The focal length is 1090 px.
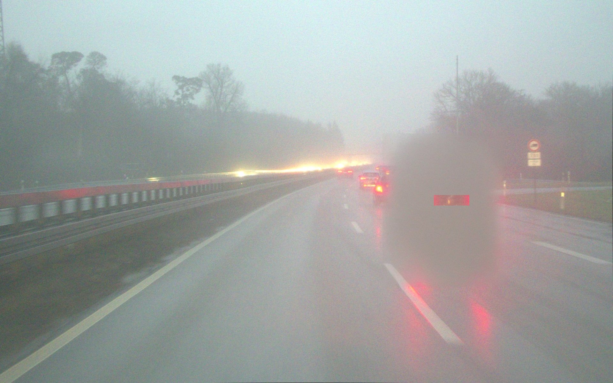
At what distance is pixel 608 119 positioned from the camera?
51411mm

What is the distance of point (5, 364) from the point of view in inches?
341

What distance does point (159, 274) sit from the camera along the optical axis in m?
15.8

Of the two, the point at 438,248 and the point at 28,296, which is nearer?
the point at 28,296

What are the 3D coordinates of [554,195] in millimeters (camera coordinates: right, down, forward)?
(11878, 380, 52034)

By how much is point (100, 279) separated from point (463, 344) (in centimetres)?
664

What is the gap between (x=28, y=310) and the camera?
1158 cm

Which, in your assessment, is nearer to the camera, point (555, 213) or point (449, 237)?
point (449, 237)

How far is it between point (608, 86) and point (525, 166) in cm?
535

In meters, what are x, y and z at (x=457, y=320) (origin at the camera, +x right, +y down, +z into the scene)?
(1.61, 1.39, 11.48)

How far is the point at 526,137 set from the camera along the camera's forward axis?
52.2 metres

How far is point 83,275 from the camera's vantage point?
1525cm

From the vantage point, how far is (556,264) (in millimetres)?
51933

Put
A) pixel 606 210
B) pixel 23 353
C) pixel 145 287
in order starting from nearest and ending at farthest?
pixel 23 353, pixel 145 287, pixel 606 210

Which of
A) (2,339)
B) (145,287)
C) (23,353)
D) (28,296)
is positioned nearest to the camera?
(23,353)

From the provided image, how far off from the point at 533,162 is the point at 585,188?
2.67 m

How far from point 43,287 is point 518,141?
41017 millimetres

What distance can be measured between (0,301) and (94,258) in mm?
5240

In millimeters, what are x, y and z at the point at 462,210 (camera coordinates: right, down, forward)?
(3115, 451, 21514)

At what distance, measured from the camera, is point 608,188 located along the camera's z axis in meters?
51.5

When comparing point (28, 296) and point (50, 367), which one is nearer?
point (50, 367)

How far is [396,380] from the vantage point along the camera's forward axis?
8.23 meters

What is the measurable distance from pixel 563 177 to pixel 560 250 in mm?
3418
